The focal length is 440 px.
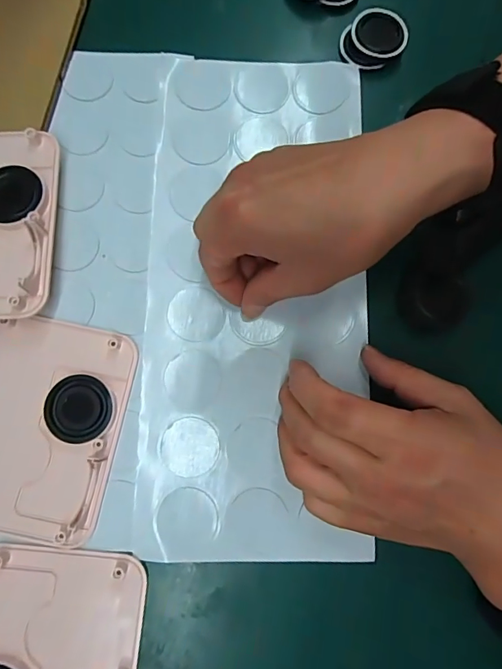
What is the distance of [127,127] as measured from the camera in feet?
0.989

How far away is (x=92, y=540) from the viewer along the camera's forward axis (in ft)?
0.831

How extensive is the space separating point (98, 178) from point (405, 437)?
24.9 cm

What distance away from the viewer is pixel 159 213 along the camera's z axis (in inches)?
11.47

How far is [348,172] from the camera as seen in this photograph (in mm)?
201

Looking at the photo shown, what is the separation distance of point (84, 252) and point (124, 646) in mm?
234

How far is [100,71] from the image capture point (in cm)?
30.8

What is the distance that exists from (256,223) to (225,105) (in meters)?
0.150

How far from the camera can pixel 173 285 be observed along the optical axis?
0.284 meters

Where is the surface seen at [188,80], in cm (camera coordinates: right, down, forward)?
(-4.4, -17.9, 30.8)

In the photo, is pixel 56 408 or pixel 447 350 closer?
pixel 56 408

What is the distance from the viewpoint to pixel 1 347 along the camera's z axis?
0.882 feet

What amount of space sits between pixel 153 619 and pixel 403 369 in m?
0.201

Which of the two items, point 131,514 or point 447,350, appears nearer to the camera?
point 131,514

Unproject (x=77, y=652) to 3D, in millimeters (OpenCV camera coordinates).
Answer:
(-96, 176, 243)

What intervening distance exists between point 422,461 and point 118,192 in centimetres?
24.5

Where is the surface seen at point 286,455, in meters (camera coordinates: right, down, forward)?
(0.019, 0.067, 0.244)

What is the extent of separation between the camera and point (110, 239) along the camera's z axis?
0.944 ft

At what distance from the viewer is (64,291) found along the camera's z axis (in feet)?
0.915

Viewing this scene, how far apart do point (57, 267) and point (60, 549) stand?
170 millimetres

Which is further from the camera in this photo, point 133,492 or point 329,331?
point 329,331
